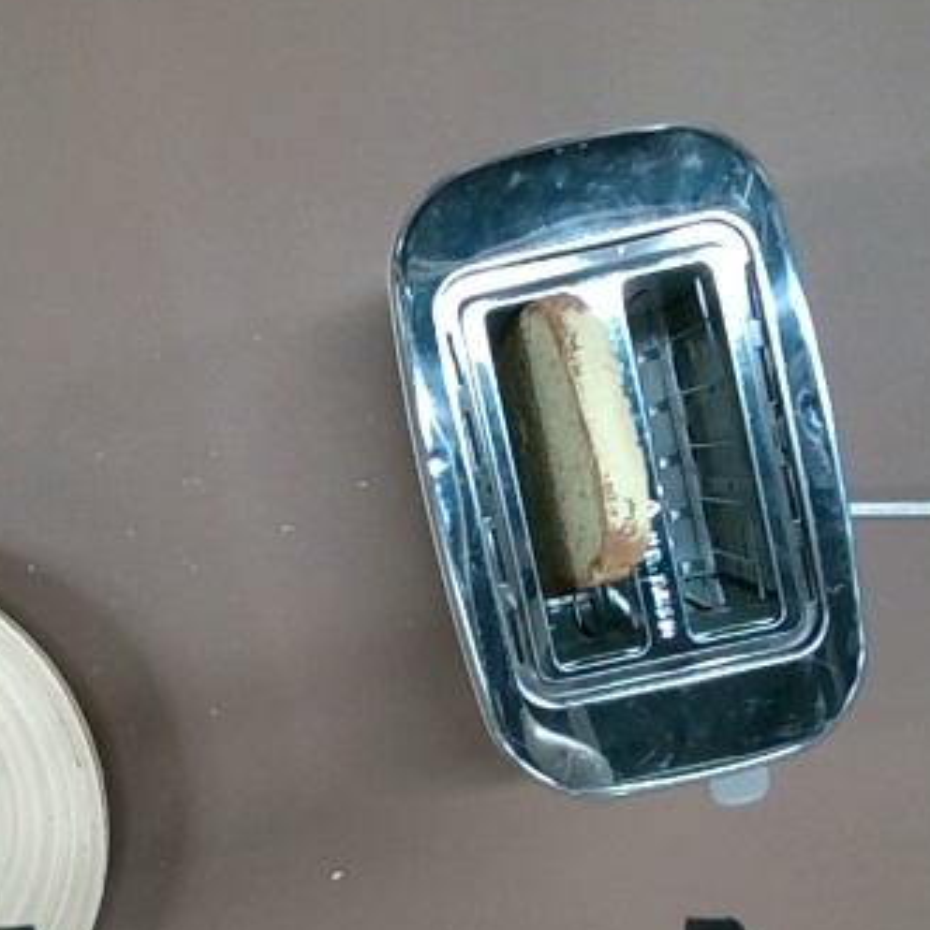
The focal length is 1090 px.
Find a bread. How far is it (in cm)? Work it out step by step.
Location: (583, 470)
Edges: (546, 299), (607, 582)
Size in pixels = √((607 − 546)² + (582 − 299)²) = 289 px
Real size ≈ 10.4 cm
Distance = focal length × real size / size in pixels = 1090 × 10.4 / 289 = 39.2 cm
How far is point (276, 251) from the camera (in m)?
0.587
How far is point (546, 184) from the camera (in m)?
0.401
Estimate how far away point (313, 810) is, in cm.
60.7
